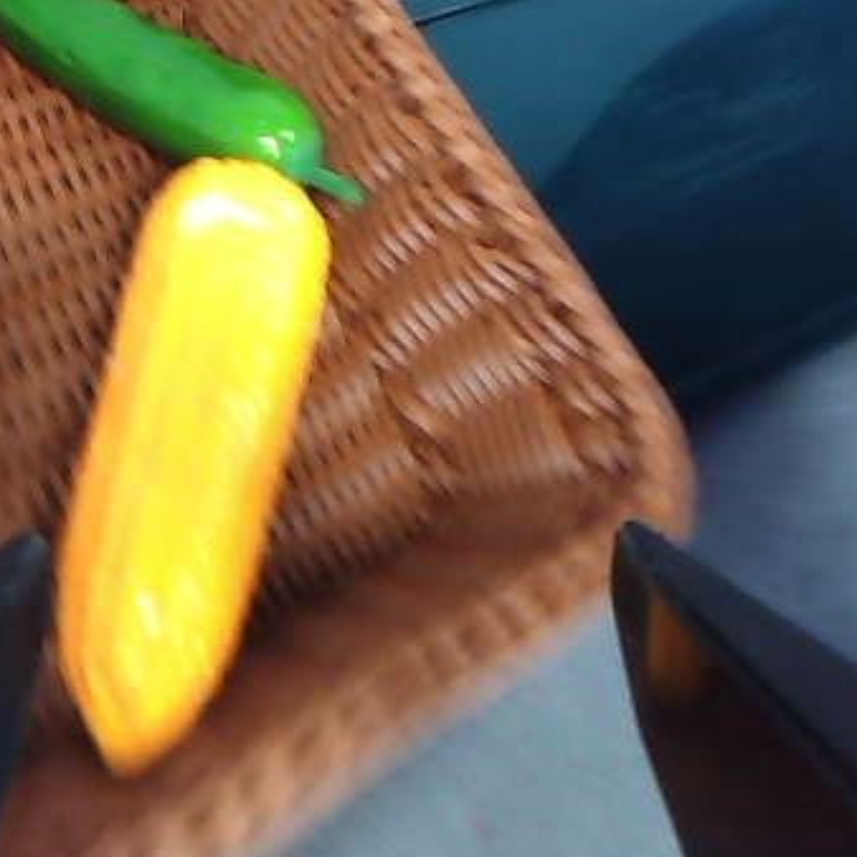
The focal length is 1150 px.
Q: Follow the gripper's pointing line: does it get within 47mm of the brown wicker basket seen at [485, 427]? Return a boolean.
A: false
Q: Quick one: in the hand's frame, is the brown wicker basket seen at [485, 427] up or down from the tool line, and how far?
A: down by 70mm
